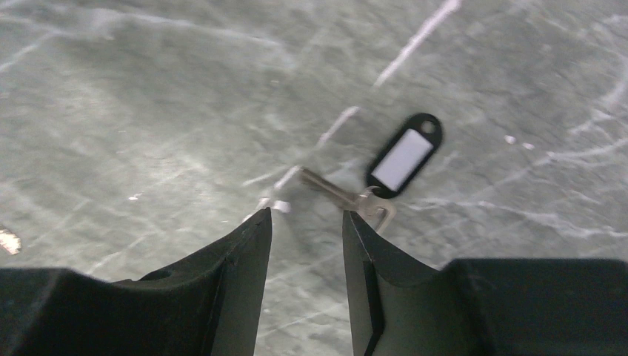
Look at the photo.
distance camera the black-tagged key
roughly 160 mm
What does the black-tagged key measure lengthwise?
roughly 49 mm
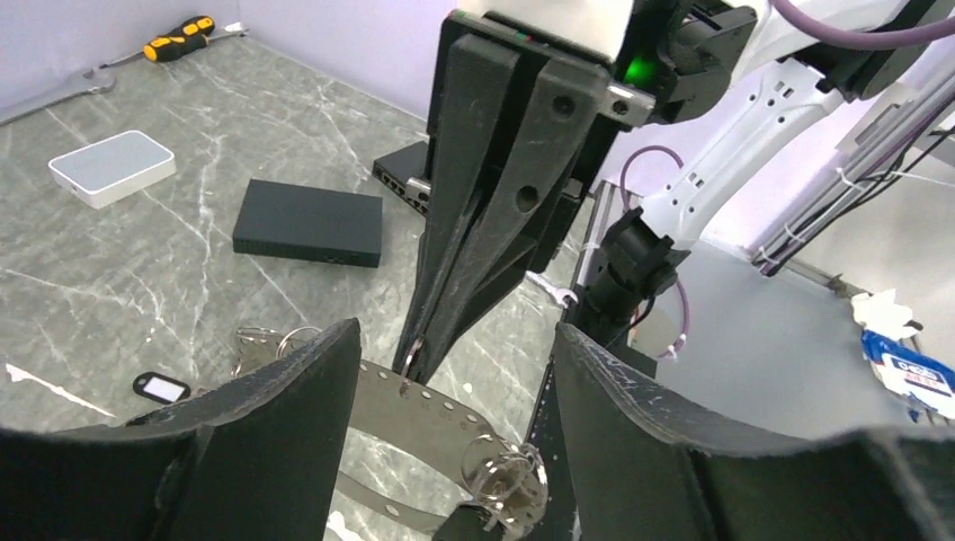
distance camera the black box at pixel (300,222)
roughly 554 mm
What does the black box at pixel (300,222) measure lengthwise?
roughly 157 mm
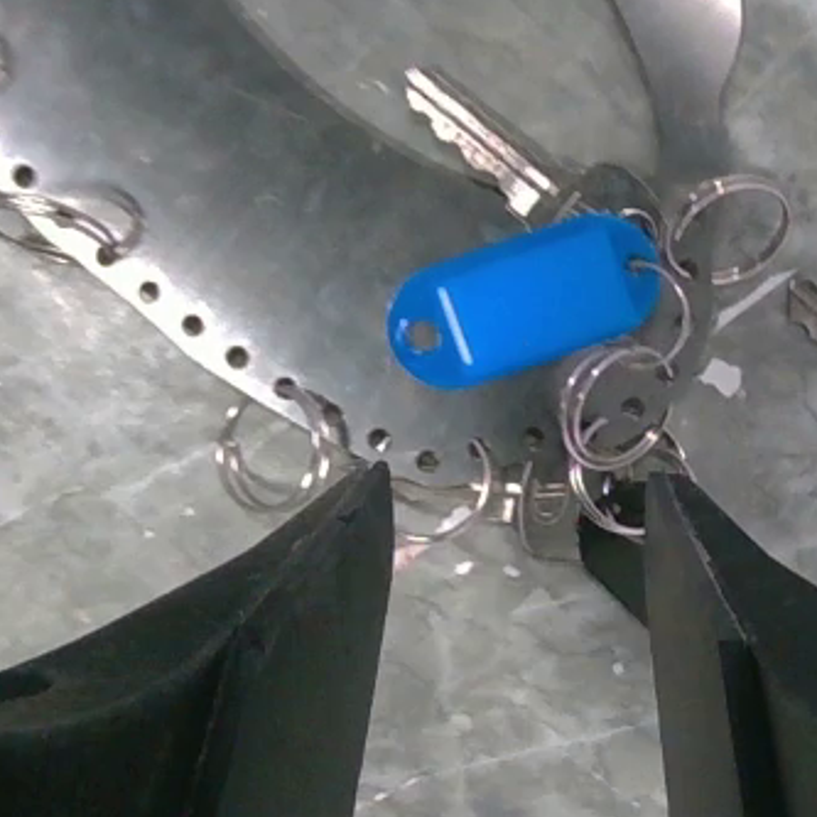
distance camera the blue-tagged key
roughly 182 mm
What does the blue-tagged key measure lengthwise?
roughly 49 mm
